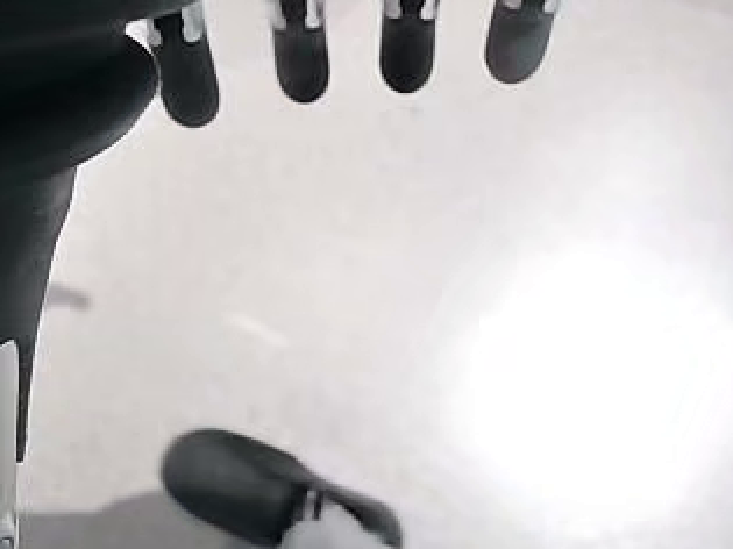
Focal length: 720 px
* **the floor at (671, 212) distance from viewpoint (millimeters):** 583
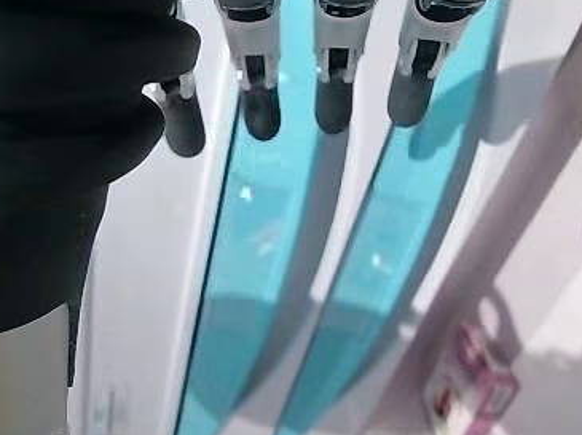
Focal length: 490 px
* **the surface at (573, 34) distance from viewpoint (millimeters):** 214
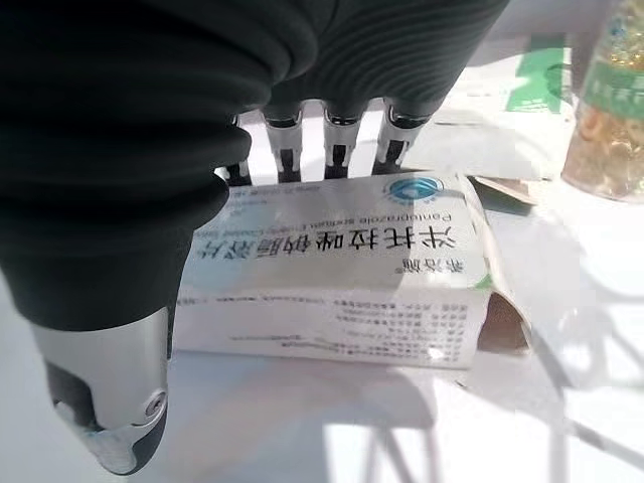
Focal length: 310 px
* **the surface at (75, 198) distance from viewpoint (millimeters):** 36
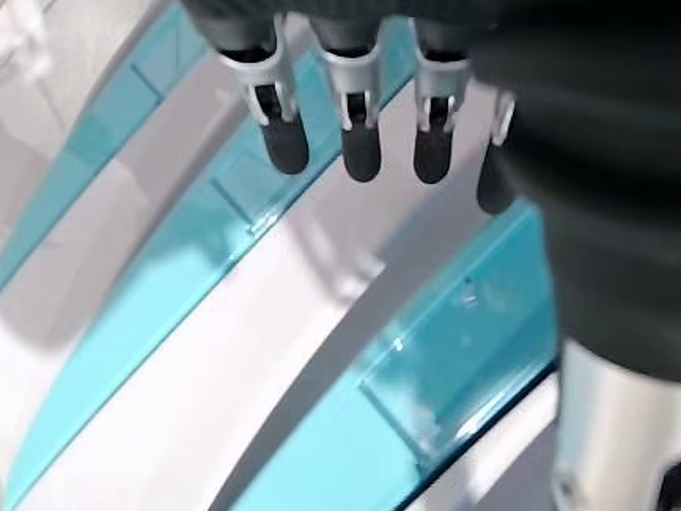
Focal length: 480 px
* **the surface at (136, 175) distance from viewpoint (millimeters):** 326
